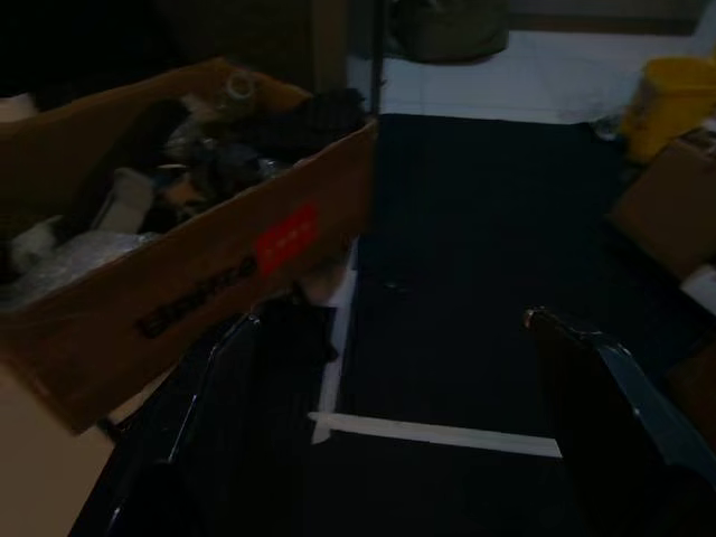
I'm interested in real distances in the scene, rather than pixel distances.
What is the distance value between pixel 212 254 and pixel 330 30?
1.647ft

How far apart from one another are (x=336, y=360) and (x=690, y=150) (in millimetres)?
935

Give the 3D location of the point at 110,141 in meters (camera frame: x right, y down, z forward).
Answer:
(-0.371, -0.182, 0.672)

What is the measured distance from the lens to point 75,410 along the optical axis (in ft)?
1.527

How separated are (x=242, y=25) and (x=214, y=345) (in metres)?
0.853

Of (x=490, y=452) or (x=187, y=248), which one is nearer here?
(x=187, y=248)

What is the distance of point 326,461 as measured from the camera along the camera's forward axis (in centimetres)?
84.7

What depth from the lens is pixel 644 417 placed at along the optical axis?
70 mm

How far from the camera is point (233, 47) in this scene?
32.53 inches

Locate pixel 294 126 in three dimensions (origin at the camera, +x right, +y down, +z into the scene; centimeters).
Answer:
(-9.1, -18.3, 60.8)

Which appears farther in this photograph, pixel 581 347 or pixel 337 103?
pixel 337 103

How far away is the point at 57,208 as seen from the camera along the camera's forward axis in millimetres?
664

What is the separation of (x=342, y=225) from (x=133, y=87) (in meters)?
0.360

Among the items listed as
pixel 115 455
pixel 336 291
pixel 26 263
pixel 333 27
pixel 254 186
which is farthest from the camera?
pixel 336 291

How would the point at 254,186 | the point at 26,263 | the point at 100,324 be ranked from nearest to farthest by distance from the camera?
the point at 100,324 < the point at 254,186 < the point at 26,263

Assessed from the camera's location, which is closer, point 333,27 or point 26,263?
point 26,263

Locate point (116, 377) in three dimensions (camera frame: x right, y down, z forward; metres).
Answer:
(-0.260, 0.117, 0.484)

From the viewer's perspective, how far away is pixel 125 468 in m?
0.064

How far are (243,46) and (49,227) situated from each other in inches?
17.62

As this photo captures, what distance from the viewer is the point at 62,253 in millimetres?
505

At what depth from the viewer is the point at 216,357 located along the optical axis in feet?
0.274

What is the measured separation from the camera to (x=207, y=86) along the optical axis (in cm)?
72.6

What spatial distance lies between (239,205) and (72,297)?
17.6cm
